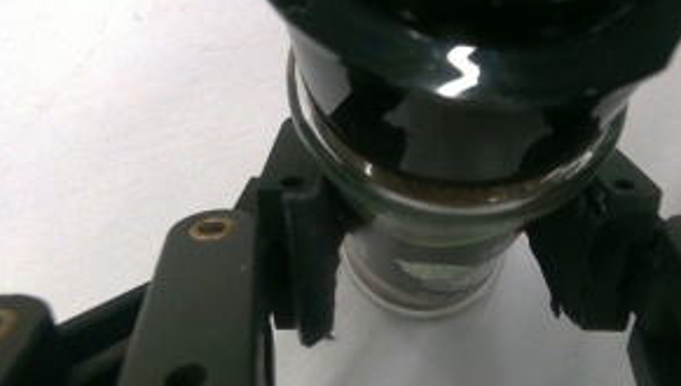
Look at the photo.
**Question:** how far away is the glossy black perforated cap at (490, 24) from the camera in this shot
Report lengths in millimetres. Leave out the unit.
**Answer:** 30

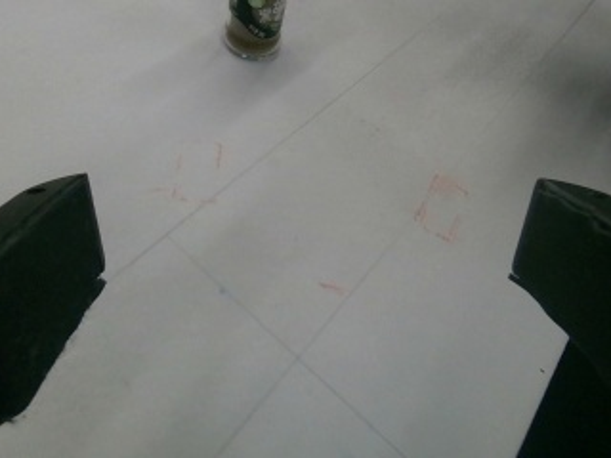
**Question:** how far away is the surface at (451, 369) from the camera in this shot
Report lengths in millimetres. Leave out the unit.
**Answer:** 215

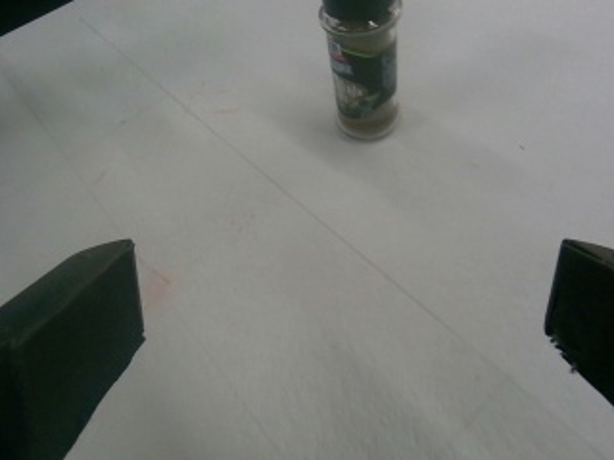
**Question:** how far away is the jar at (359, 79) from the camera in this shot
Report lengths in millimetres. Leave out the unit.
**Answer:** 228

